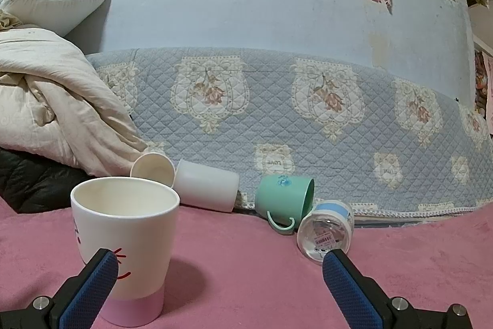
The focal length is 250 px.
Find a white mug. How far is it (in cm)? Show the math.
Location: (153, 169)
Endpoints: (134, 162), (175, 172)
Apparent size = √((175 − 134)² + (172 − 162)²) = 42 px
Real size ≈ 7.6 cm
Distance = focal length × real size ÷ apparent size = 250 × 7.6 ÷ 42 = 45.2 cm
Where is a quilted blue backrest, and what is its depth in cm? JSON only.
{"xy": [301, 101], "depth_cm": 53.6}
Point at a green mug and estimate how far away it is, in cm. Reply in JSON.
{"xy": [285, 199], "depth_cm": 38.7}
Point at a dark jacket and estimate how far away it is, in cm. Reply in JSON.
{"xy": [33, 181], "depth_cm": 31.1}
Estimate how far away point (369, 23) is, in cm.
53.4
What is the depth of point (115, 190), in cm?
19.1
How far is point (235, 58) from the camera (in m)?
0.56
